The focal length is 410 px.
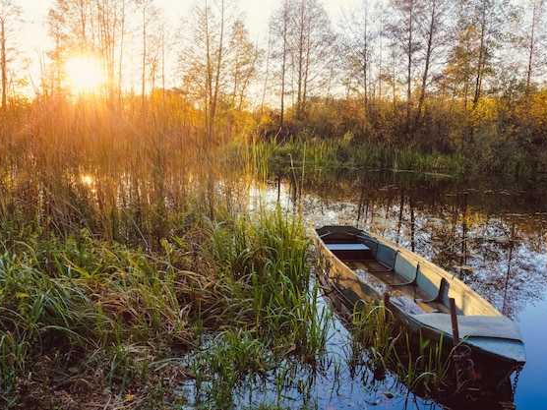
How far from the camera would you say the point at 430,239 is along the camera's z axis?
787cm

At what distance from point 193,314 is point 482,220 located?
26.6 ft

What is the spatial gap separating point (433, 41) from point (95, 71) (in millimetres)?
18435

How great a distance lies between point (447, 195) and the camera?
1263cm

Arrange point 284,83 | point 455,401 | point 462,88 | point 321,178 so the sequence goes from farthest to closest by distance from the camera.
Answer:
point 284,83, point 462,88, point 321,178, point 455,401

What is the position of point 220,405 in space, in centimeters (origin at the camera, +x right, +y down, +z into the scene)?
(-33, 127, 258)

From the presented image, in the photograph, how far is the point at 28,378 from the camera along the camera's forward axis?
2370 mm

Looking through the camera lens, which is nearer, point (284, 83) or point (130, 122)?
point (130, 122)

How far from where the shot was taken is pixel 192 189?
474cm

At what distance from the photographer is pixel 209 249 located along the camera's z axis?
4.17m

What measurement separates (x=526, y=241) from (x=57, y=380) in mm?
8237

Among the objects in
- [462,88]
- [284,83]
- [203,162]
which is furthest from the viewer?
[284,83]

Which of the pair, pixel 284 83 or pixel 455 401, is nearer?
pixel 455 401

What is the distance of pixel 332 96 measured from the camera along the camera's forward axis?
79.0ft

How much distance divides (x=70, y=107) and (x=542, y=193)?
14.1 meters

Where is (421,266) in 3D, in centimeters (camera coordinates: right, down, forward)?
(169, 71, 468)

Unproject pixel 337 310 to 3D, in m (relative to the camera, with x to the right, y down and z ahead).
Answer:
(0.71, 1.16, 4.50)

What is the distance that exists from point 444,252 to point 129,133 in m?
5.47

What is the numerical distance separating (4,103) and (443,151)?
62.8 feet

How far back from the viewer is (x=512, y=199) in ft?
39.9

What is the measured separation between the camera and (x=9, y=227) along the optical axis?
3407mm

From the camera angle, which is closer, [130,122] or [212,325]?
[212,325]

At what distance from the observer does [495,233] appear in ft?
27.5
